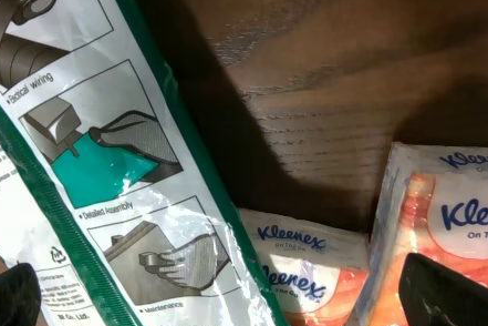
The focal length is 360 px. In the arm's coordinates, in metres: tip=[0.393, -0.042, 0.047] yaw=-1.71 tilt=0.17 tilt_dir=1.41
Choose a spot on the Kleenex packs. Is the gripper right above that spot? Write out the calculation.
Kleenex packs: at (480, 216)
Where the gripper would land: (226, 229)
Gap right in the image: about 0.075 m
Gap up in the image: about 0.015 m
Image right, in the arm's axes = (cos(yaw), sin(yaw)) = (cos(-1.71), sin(-1.71)) = (-0.139, -0.990)
Image up, in the arm's axes = (-sin(yaw), cos(yaw)) = (0.990, -0.139)
Move = gap right * image right + gap up * image up = 0.075 * (-0.139, -0.990) + 0.015 * (0.990, -0.139) = (0.004, -0.076) m
Target = tip + move = (0.393, -0.042) + (0.004, -0.076) = (0.397, -0.118) m
Distance to move = sqrt(0.004^2 + (-0.076)^2) = 0.076 m
Lined up (within 0.02 m)? 0.076 >= 0.02, so no
